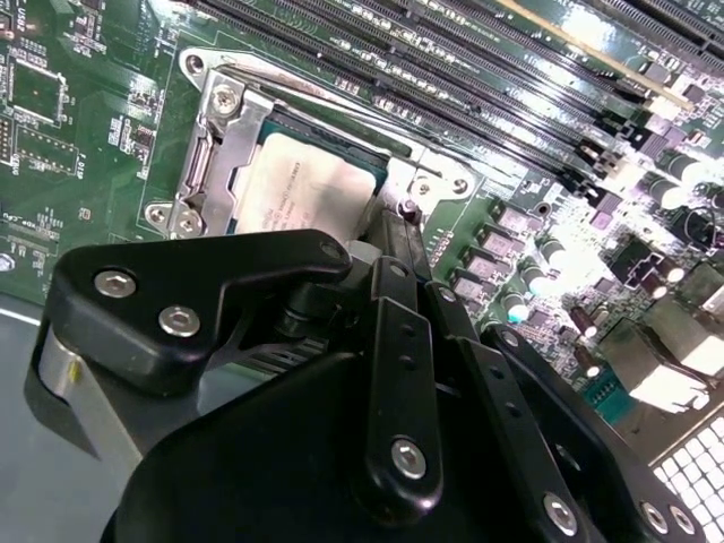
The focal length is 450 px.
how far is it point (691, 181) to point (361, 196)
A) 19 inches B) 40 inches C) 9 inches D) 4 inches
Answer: D)
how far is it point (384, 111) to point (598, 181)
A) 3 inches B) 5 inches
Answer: A)
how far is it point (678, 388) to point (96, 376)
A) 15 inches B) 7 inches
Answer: B)
